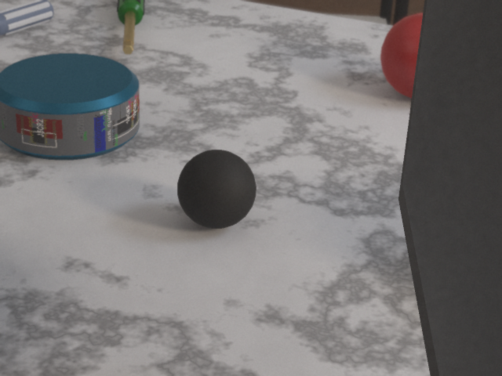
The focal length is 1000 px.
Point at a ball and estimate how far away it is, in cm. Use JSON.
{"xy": [216, 189], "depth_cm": 48.1}
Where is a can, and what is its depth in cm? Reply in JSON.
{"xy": [68, 106], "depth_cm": 54.8}
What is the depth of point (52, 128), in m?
0.551
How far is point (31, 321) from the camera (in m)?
0.431
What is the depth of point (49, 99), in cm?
55.2
